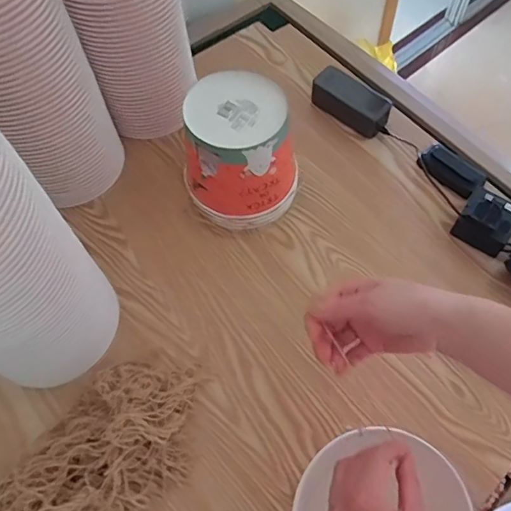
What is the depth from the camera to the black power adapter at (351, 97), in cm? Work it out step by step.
Edges: (314, 77), (385, 124)
True size across the line of sight ≈ 14.2 cm
Size in the image = √((385 − 314)² + (124 − 77)²) = 85 px
Focal length ≈ 500 px
Depth = focal length × true size / size in the image = 500 × 14.2 / 85 = 83.5 cm
